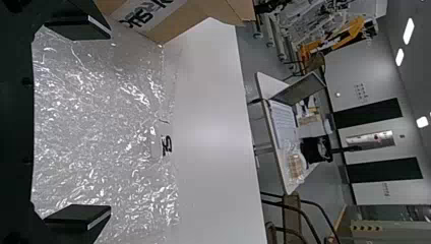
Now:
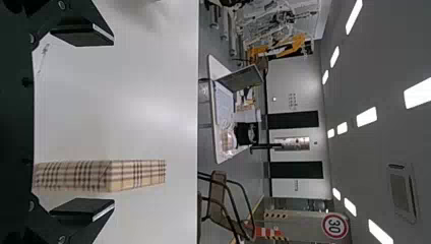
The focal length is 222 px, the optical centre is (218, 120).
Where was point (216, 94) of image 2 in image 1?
[272, 113]
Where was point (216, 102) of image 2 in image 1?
[273, 123]
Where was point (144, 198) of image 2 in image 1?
out of view
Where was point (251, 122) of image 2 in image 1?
[320, 135]
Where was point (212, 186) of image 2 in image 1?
[286, 213]
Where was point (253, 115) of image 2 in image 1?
[321, 126]
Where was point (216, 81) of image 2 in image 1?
[270, 100]
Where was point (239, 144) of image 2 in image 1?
[309, 163]
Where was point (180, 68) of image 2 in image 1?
[223, 108]
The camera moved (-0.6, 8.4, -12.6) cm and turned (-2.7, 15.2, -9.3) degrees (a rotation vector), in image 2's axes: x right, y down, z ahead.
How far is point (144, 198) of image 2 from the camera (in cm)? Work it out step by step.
In image 1: out of view, so can't triangulate
Estimated depth ≈ 42.8 cm
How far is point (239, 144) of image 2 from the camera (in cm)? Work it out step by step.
In image 1: (309, 163)
Lens distortion: small
With the camera's turn undone = (309, 163) rotated by (2.7, -15.2, 9.3) degrees = (239, 158)
Disparity in y = 158 - 144 = 14 px
Pixels from centre = 158 - 120 = 38 px
Depth = (focal length * move down - pixels from centre * move ahead) / disparity = (222 * 8.4 - 38 * (-12.6)) / 14 = (1864.8 - (-478.8)) / 14 = 2343.6 / 14 = 167.4 cm
